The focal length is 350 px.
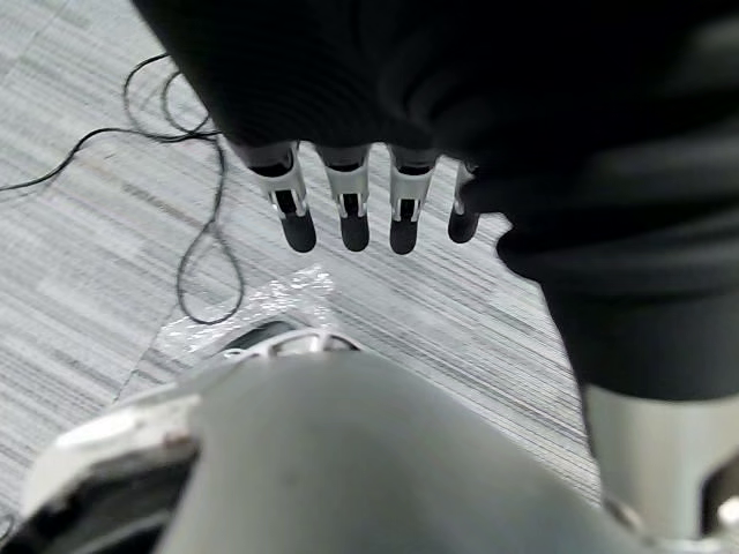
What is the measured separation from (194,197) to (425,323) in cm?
43.5

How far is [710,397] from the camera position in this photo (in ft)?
0.175

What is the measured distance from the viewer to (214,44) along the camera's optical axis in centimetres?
6.6

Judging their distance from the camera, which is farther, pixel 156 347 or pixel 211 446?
pixel 156 347

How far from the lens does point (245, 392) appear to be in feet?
0.691

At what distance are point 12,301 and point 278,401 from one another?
0.642 meters

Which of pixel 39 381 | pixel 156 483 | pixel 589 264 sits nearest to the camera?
pixel 589 264

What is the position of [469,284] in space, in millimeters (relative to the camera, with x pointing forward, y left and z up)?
(578, -149, 5)

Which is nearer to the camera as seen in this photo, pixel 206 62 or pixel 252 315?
pixel 206 62

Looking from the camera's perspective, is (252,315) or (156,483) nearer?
(156,483)

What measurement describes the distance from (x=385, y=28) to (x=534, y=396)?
1.992ft

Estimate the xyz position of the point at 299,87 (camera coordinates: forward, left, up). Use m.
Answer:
(0.072, 0.016, 0.041)

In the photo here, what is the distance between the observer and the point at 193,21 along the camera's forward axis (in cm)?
6.2

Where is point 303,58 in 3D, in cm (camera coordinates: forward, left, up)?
(6.5, 1.4, 4.2)

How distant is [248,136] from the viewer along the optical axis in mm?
90

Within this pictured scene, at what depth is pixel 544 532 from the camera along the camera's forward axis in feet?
0.377

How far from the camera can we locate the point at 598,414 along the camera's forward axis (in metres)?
0.066

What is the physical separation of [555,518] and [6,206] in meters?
0.840

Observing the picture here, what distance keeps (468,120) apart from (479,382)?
1.818ft

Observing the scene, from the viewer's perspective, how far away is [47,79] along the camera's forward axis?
59.6 centimetres

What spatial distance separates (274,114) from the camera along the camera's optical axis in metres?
0.081

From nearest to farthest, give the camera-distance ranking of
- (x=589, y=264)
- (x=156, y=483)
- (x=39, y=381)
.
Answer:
1. (x=589, y=264)
2. (x=156, y=483)
3. (x=39, y=381)

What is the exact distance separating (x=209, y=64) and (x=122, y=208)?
0.642 metres
